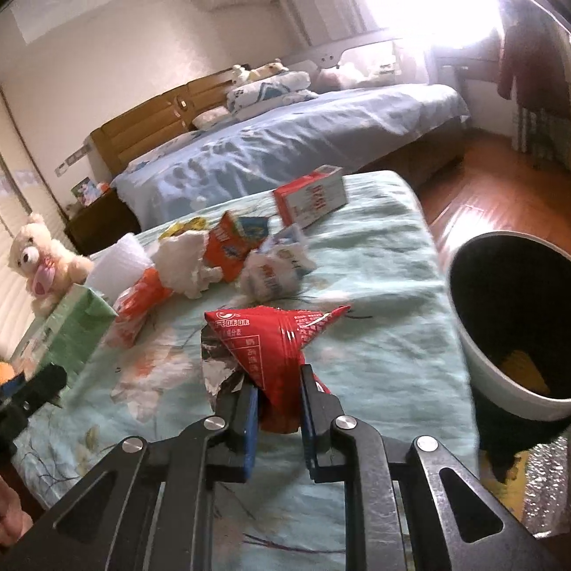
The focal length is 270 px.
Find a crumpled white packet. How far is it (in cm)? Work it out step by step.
Pixel: (275, 272)
Endpoints: (238, 285), (308, 253)
Size in pixels = √((308 − 238)² + (285 − 253)²) = 77 px
Real size ≈ 6.3 cm
Depth = focal length × real size / size in pixels = 270 × 6.3 / 77 = 22.1 cm
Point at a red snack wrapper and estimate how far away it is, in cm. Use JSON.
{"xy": [270, 347], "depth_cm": 10.5}
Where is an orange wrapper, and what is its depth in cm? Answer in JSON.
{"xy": [139, 299], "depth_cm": 26.2}
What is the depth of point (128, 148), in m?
1.873
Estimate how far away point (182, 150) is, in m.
1.324
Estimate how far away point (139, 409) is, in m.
0.197
